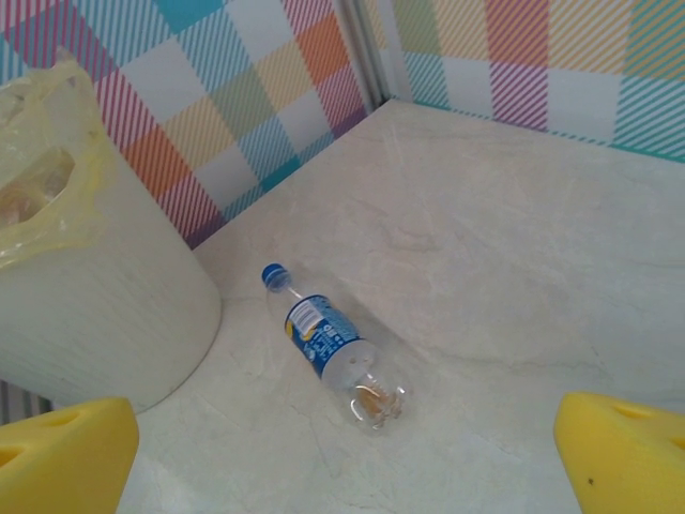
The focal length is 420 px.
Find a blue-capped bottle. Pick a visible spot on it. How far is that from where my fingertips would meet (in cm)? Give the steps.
Where the fingertips would meet: at (344, 417), depth ≈ 9.3 cm
Blue-capped bottle: at (346, 361), depth ≈ 35.6 cm
Forward = object depth - fingertip depth = 35.6 - 9.3 = 26.3 cm
Right of the fingertips ≈ 0.6 cm
Down from the fingertips ≈ 5.2 cm
Distance = √(forward² + right² + down²) = √(26.3² + 0.6² + 5.2²) = 26.8 cm
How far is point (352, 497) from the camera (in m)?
0.338
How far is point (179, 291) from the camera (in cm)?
45.8
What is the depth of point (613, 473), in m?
0.075
